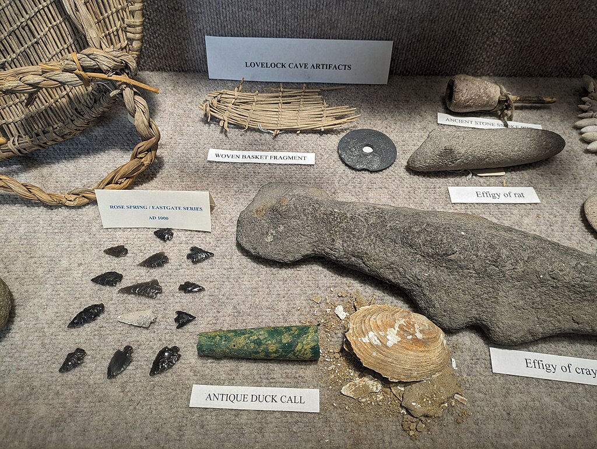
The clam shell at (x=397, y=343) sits 35.1 centimeters from the camera.
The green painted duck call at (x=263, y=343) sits 36.0 centimeters from the camera.
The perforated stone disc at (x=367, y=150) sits 46.4 centimeters from the camera.
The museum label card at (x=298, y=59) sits 49.5 centimeters from the camera.
